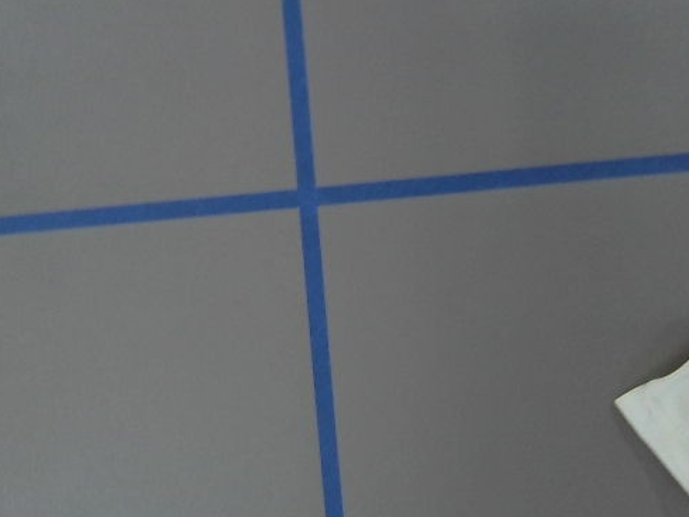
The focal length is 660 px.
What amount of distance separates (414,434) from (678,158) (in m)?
0.20

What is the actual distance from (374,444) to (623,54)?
0.25 m

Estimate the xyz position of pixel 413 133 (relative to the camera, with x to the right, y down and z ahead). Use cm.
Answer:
(3.6, -6.6, 35.1)

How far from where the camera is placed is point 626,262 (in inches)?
13.97

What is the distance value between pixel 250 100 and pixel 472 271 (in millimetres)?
149

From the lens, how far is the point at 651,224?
355 mm

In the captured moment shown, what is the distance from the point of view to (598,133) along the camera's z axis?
35.4 centimetres

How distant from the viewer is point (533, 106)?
0.35 m

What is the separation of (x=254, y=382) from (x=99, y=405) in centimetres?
8.4

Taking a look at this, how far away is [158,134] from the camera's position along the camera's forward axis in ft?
1.14

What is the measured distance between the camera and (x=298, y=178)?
0.35 meters

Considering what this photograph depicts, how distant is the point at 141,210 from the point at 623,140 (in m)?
0.26

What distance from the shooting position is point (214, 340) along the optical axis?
348 mm

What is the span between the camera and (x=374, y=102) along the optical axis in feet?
1.15

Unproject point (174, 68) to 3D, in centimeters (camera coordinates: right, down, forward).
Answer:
(-9.0, -10.0, 34.6)

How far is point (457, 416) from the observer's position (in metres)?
0.35

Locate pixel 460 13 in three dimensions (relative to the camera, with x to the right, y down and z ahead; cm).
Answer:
(6.1, -12.9, 35.1)

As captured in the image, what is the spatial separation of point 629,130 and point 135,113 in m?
0.26
